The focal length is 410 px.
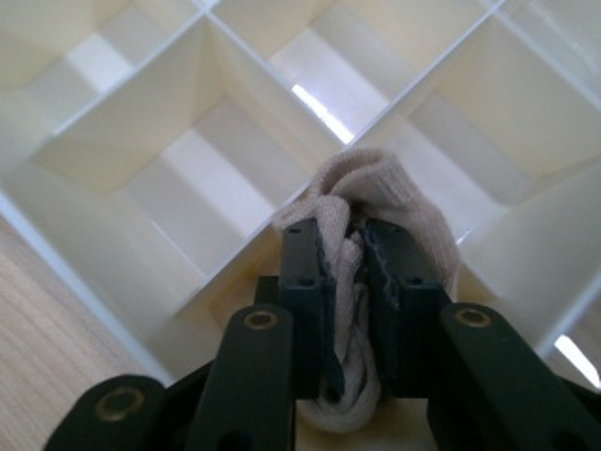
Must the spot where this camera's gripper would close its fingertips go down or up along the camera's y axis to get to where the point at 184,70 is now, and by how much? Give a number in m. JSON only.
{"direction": "up", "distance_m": 0.058}

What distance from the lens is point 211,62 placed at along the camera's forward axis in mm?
136

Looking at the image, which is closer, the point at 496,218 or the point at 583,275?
the point at 583,275

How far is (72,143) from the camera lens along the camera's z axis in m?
0.116

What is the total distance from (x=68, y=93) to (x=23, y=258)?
6.6cm

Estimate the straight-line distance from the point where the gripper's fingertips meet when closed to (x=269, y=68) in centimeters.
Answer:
5.6

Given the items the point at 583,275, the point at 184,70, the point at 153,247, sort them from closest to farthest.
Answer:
the point at 583,275
the point at 184,70
the point at 153,247

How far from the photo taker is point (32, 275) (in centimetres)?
15.0

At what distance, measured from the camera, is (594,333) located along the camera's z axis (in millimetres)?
154

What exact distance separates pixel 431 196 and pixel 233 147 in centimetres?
7.9

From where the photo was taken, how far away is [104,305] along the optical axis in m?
0.075

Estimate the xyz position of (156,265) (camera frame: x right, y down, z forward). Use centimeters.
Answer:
(-5.2, 1.5, 14.7)

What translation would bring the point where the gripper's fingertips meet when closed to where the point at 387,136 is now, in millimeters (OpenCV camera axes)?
(24, -43, 45)

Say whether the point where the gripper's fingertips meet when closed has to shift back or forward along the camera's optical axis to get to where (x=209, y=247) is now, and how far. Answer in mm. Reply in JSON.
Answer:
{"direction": "forward", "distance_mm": 40}

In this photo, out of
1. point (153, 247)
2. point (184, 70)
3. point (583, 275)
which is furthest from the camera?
point (153, 247)

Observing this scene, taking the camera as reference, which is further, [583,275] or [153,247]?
[153,247]

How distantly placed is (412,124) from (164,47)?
0.097 meters

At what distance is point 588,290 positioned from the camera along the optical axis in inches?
3.10

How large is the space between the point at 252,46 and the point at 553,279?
0.124m

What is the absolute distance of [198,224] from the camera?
15.3 centimetres

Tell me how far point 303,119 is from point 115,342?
0.104 m

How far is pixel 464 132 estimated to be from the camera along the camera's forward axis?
16.4cm

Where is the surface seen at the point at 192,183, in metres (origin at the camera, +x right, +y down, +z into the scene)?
(-0.041, -0.016, 0.156)

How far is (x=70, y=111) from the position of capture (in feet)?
0.521

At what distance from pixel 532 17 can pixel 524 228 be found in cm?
10.0

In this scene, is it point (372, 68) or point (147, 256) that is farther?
point (372, 68)

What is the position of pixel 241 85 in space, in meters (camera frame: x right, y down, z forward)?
(-0.020, -0.048, 0.141)
